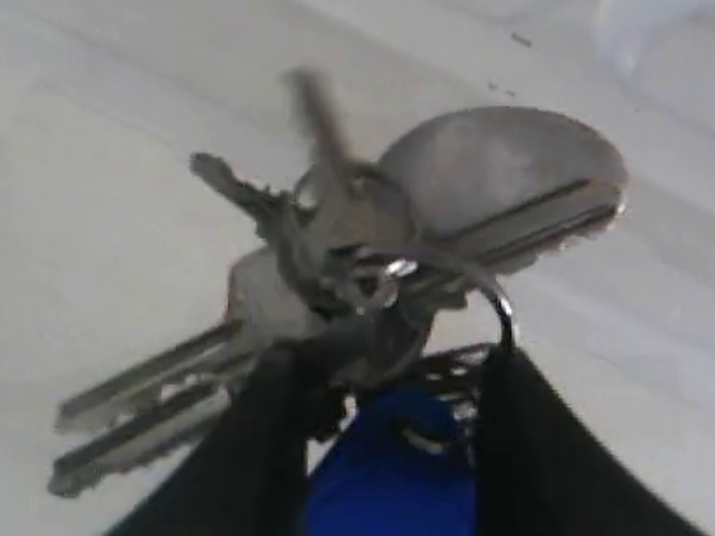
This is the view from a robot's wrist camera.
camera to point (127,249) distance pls 21.6 cm
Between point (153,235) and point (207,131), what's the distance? 2.9 cm
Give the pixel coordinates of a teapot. There isn't a teapot in this view.
